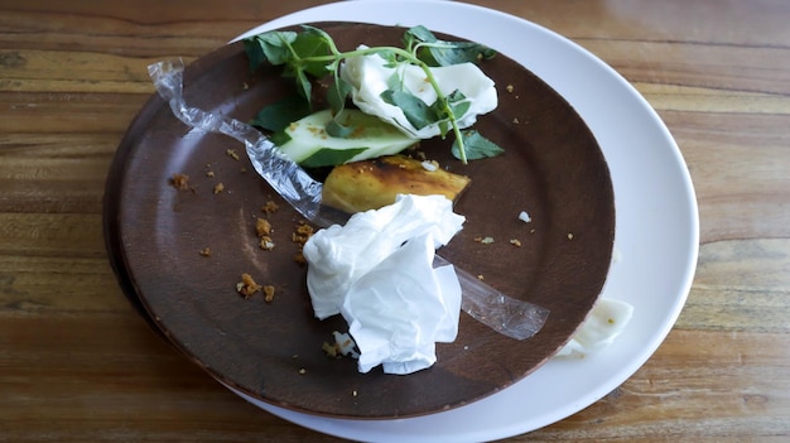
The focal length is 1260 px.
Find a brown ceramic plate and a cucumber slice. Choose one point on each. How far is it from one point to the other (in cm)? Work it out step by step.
Brown ceramic plate: pixel (287, 322), depth ≈ 58.4 cm
Cucumber slice: pixel (340, 149), depth ≈ 64.3 cm
Offset across the image ≈ 8.6 cm
Depth offset = 64.3 - 58.4 = 5.9 cm
Distance = √(offset across the image² + depth offset²) = √(8.6² + 5.9²) = 10.4 cm
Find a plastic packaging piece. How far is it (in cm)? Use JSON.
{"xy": [311, 203], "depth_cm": 63.4}
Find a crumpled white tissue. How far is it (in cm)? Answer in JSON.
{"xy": [389, 280], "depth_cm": 56.7}
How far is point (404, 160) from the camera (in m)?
0.651
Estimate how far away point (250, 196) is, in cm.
63.5
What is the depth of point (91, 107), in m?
0.719
